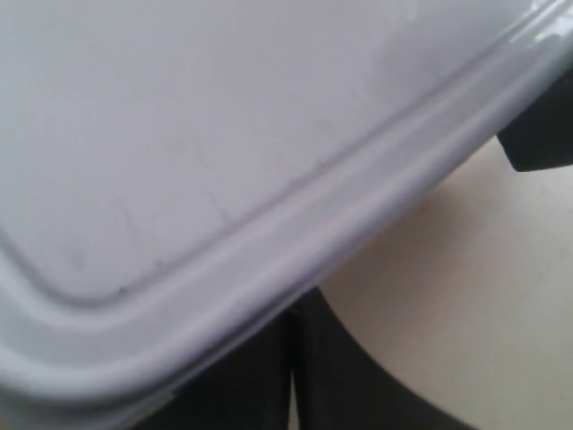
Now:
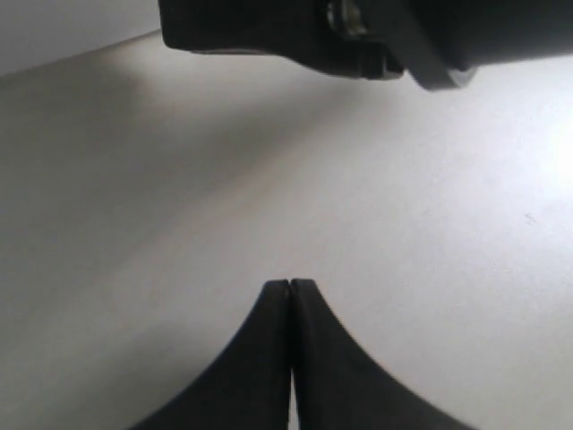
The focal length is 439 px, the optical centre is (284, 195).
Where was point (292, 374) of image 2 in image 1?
on the gripper
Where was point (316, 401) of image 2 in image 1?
on the gripper
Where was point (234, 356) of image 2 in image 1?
on the gripper
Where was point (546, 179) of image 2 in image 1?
out of view
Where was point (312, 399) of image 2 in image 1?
on the gripper
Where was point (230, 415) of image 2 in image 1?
on the gripper
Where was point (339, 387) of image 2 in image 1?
on the gripper
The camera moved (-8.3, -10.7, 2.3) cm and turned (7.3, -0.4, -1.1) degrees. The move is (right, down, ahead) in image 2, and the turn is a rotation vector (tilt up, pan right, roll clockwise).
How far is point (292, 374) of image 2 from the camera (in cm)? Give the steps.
In image 1: it moves with the camera, so can't triangulate
Depth ≈ 10.5 cm
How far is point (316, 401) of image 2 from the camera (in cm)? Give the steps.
In image 1: it moves with the camera, so can't triangulate
Depth ≈ 6.5 cm
